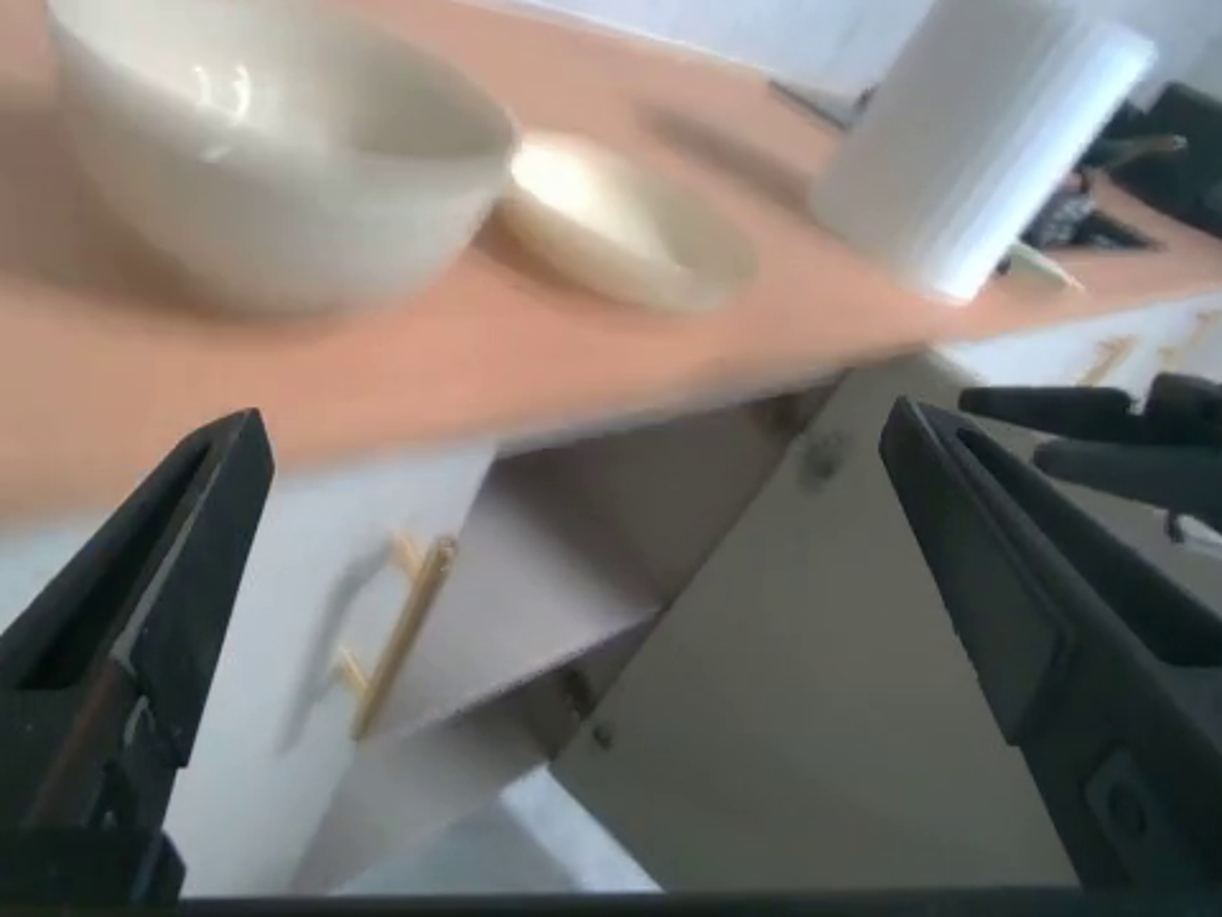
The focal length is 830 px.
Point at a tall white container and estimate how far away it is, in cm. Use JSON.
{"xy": [981, 128], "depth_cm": 51.0}
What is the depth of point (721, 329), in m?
0.401
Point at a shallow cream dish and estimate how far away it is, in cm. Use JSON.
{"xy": [627, 217], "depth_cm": 45.3}
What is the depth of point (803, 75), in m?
1.321
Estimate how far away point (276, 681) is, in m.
0.358
